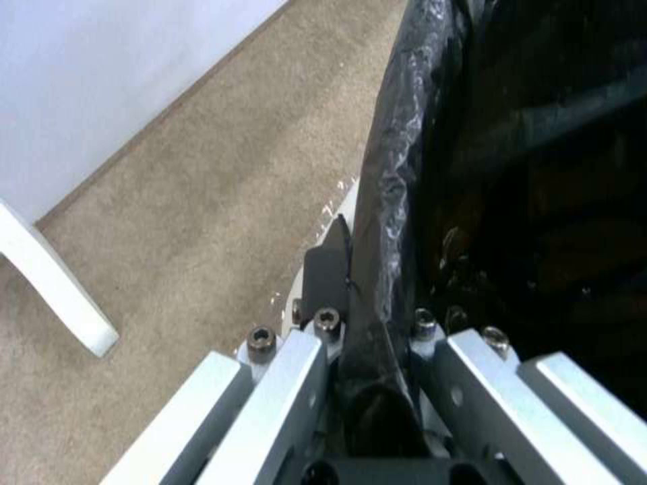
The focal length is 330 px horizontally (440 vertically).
Report the depth difference of the point at x=195, y=259 with respect to the point at x=58, y=75.
9.6 centimeters.
So how much further back is the point at x=140, y=207 than the point at x=160, y=393, then?
6.2 centimeters.
Please report the distance between the lens and the point at x=325, y=59.
53.8 centimeters.
What distance separates the point at x=171, y=193 from the camera?
41.8 centimeters.
What's the depth to the point at x=197, y=138?
45.0 centimeters.
